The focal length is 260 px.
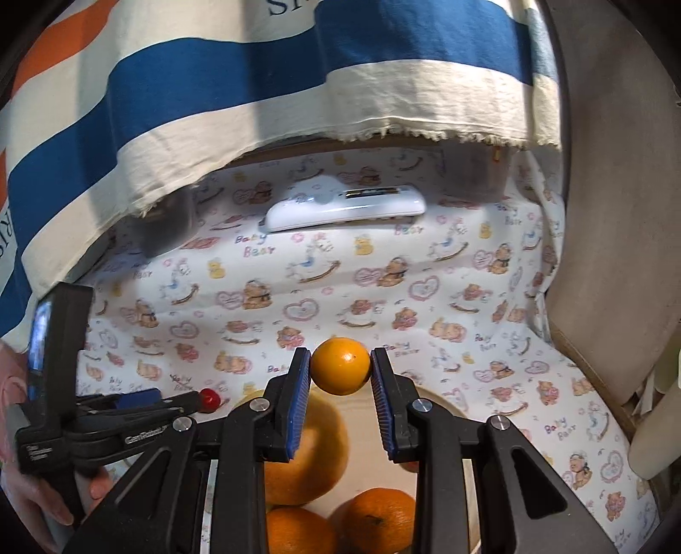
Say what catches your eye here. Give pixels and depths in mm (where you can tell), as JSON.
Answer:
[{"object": "yellow apple", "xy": [315, 448], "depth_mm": 126}, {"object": "red fruit", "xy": [210, 399], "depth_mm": 224}, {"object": "bowl", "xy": [366, 426], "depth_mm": 200}, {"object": "beige chair", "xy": [617, 256]}, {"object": "white remote", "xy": [345, 207], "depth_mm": 208}]

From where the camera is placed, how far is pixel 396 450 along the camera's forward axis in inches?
2.49

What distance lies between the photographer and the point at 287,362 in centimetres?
28.3

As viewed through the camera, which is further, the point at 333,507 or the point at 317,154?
the point at 317,154

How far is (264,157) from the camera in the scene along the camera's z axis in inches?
11.96

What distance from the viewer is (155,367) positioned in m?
0.272

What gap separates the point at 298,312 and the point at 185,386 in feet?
0.561

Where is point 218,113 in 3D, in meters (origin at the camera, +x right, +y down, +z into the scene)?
(-0.091, -0.130, 0.149)

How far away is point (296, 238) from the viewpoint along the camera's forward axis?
0.718 feet

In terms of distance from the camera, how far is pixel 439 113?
12.9 cm

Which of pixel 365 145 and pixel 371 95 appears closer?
pixel 371 95

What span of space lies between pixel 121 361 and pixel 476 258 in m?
0.475

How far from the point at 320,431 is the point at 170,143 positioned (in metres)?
0.199

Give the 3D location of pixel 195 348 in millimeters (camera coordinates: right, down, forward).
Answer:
(-174, 73, 273)

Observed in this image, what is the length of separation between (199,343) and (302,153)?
0.880 ft

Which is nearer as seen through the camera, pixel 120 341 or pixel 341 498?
pixel 341 498

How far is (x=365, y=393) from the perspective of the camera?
22.3cm

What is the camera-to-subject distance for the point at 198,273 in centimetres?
21.4
